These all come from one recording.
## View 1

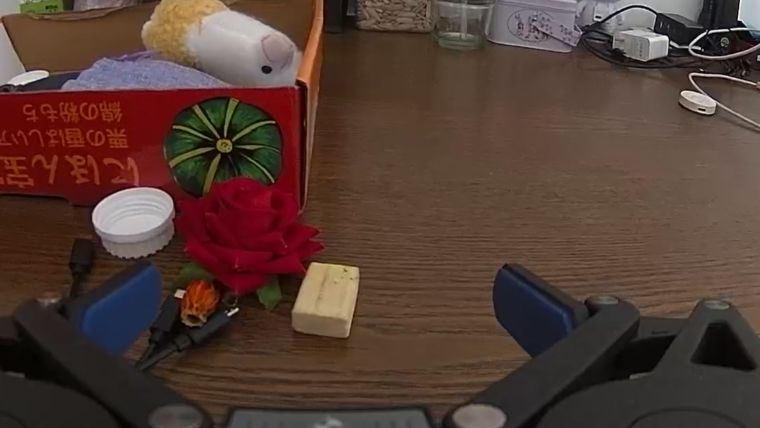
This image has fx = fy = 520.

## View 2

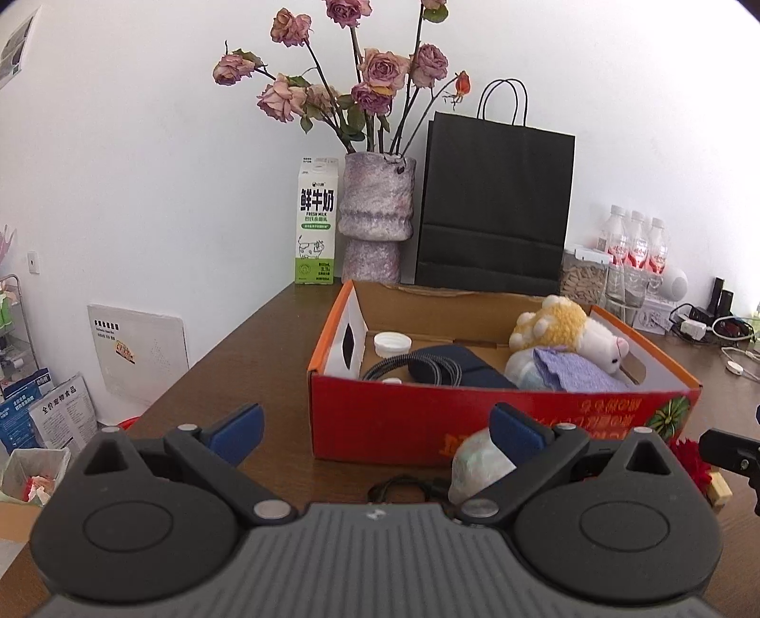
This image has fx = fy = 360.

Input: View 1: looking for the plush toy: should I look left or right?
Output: left
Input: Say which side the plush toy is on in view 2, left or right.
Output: right
